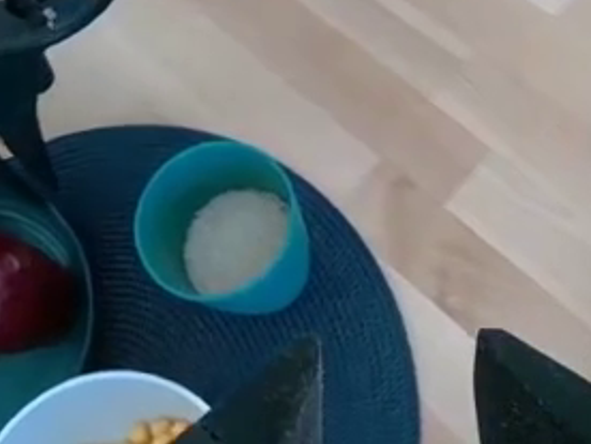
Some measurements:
If you stretched a string from the point at (551, 239) straight to the point at (422, 245), how long would it be in mm?
74
Need depth of the point at (422, 245) from the camera. Use mm.
412
Judging by depth only, is the point at (52, 191) nearer to the viewer than the point at (587, 374)? (yes/no)
No.
The point at (442, 138) is how far from the point at (315, 159) in mm?
80
Estimate the distance between the camera and the point at (551, 239). Use mm.
397
depth of the point at (495, 89)
Use mm.
434
